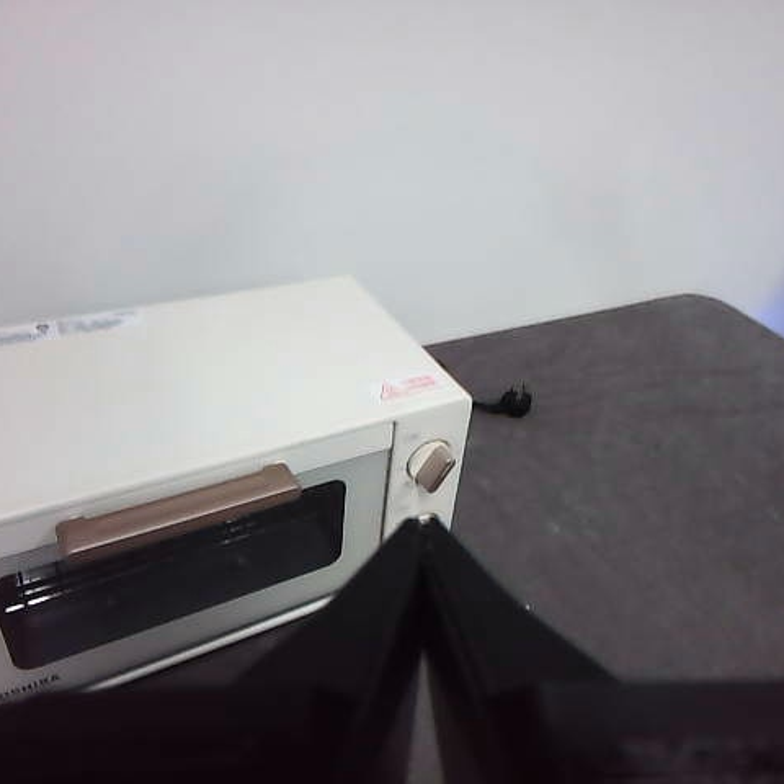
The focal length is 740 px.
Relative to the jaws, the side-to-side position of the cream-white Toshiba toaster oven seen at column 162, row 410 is 6.7 inches to the left.
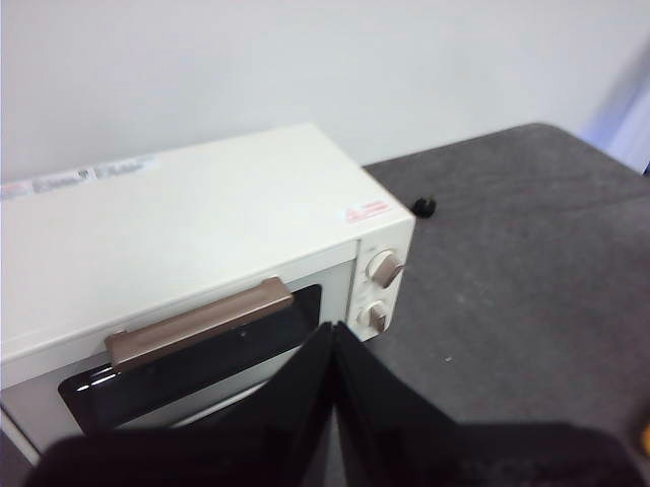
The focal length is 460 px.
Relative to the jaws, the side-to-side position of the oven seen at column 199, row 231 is 4.5 inches to the left.
